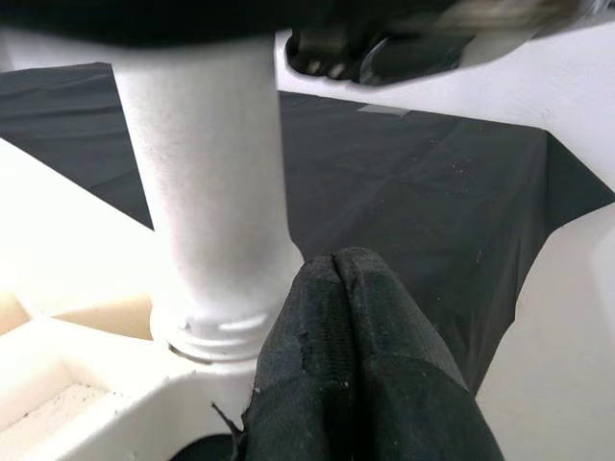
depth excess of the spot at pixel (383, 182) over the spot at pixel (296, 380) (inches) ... 11.8
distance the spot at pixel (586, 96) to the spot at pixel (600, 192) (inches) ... 4.2
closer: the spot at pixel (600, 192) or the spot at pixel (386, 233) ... spot at pixel (386, 233)
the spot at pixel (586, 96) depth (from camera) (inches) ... 16.7
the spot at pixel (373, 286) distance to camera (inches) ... 2.9
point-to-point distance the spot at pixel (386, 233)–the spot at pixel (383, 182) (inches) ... 3.4
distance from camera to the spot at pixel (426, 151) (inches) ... 16.5
